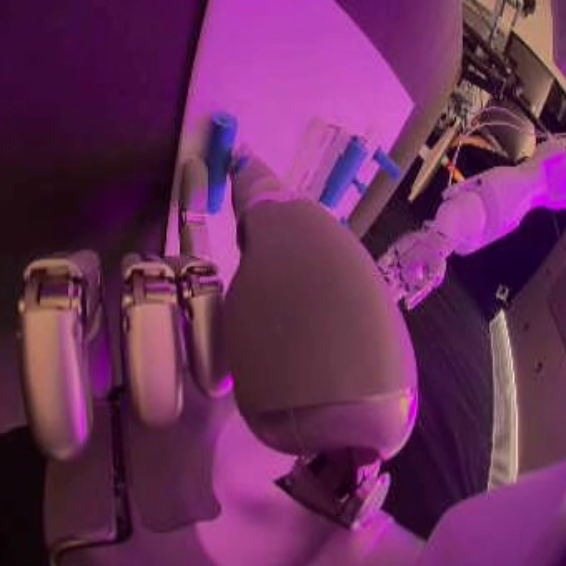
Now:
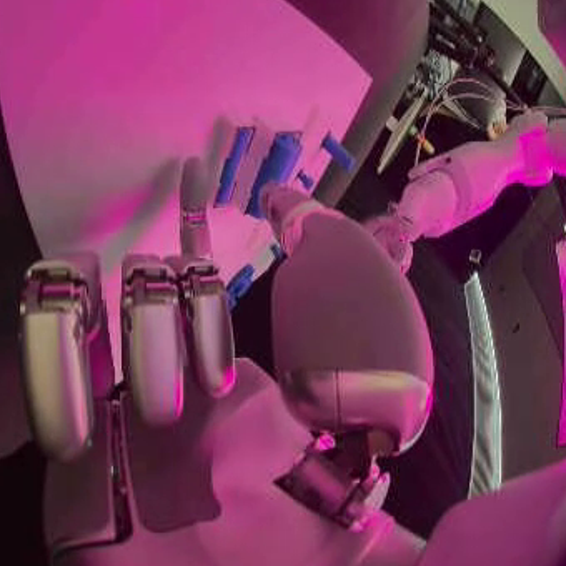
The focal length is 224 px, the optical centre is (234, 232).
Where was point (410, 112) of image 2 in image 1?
[442, 142]
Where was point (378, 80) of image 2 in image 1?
[418, 105]
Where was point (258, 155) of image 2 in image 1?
[335, 152]
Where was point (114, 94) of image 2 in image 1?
[263, 73]
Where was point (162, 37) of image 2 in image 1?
[297, 43]
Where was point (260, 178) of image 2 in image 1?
[332, 176]
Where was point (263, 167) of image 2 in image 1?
[338, 164]
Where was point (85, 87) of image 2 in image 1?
[249, 61]
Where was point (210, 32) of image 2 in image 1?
[322, 48]
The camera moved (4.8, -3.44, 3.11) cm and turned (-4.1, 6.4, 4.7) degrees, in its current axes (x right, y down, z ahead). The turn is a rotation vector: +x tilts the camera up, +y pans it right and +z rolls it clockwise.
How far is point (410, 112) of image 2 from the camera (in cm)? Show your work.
In image 1: (442, 142)
Lens distortion: too large to triangulate
Estimated depth ≈ 116.1 cm
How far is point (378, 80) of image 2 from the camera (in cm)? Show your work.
In image 1: (418, 105)
Lens distortion: too large to triangulate
Estimated depth ≈ 30.3 cm
